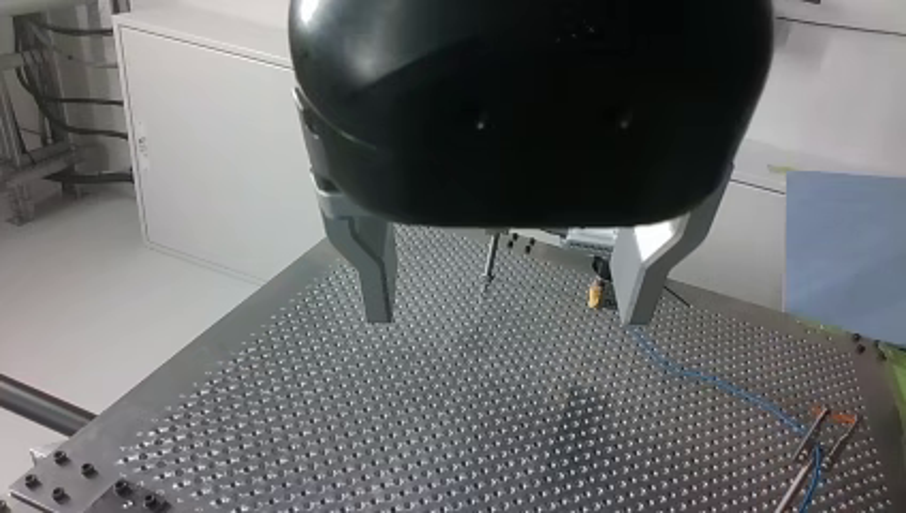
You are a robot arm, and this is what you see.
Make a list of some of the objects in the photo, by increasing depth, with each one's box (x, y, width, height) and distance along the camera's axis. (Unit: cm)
metal rod: [0, 374, 96, 62], 65.9 cm
blue cable: [628, 327, 195, 186], 87.2 cm
blue panel: [786, 173, 120, 173], 120.2 cm
white cabinet: [118, 13, 207, 269], 182.7 cm

